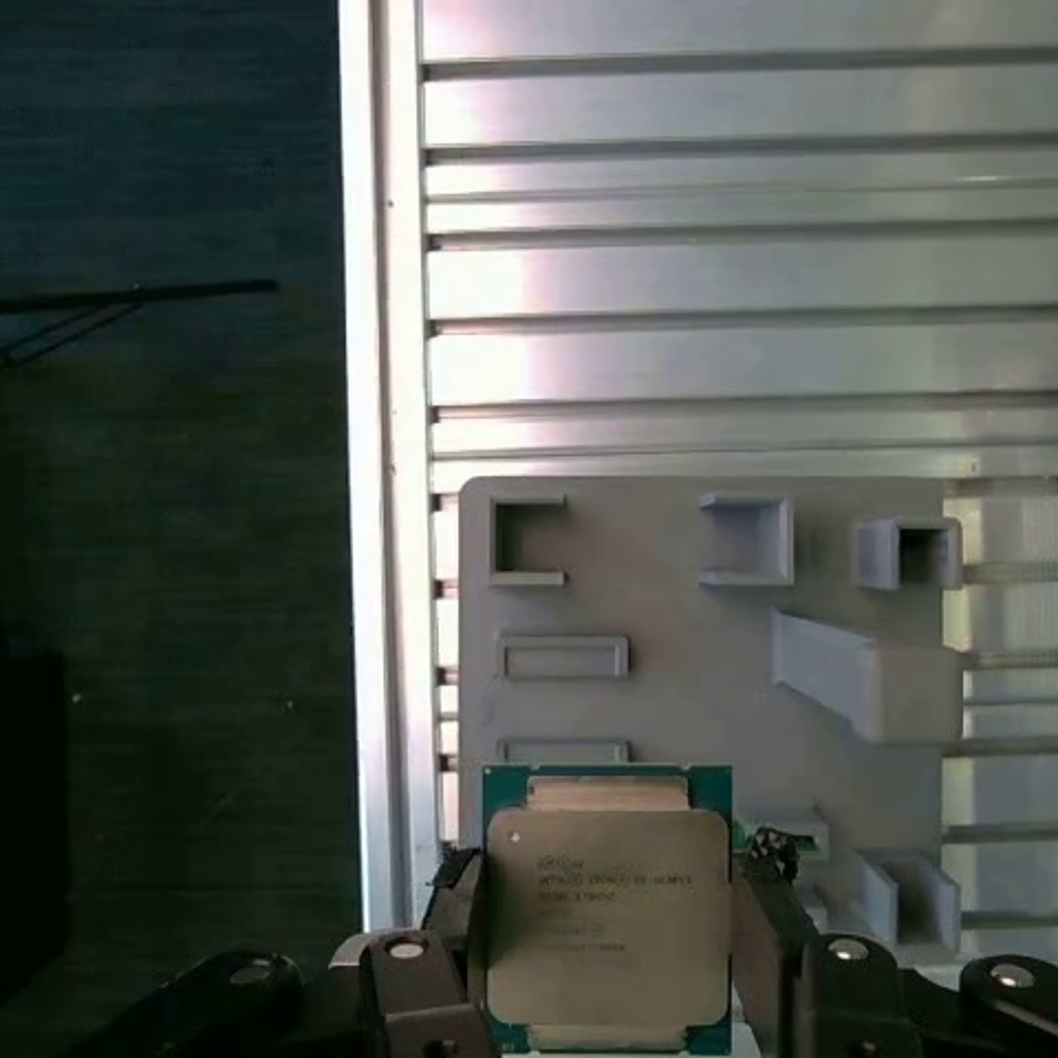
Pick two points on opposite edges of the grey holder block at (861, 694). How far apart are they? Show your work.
Real size ≈ 2.9 cm
Edges: (854, 729), (873, 640)
Apparent size = sqrt((873 - 854)^2 + (729 - 640)^2) = 91 px
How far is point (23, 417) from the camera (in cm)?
123.9
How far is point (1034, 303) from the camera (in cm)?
39.6
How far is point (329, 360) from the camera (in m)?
1.226
